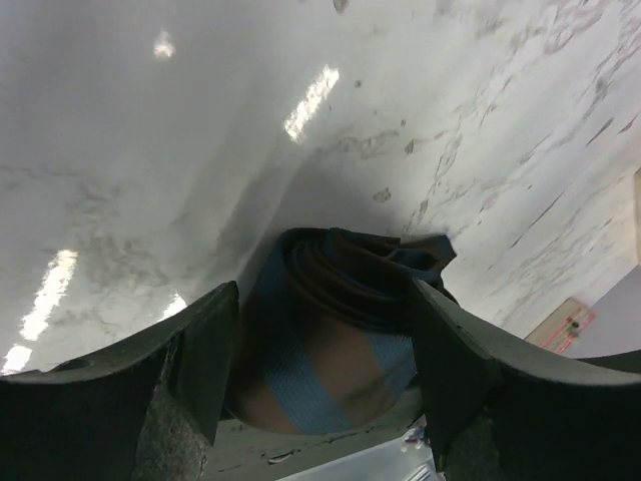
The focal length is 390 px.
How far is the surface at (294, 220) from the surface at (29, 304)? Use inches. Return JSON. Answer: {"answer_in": 3.7}
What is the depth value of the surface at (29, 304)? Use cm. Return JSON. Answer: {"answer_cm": 12.4}
